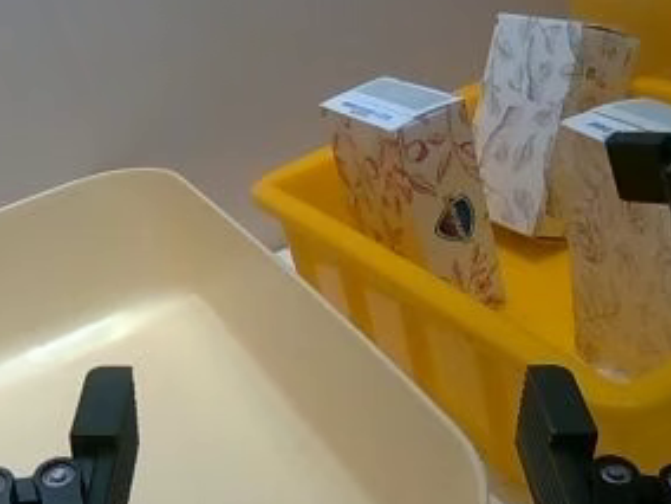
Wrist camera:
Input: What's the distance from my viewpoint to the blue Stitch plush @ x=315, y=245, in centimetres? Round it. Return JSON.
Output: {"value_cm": null}
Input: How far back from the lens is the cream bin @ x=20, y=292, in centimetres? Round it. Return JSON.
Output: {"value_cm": 46}
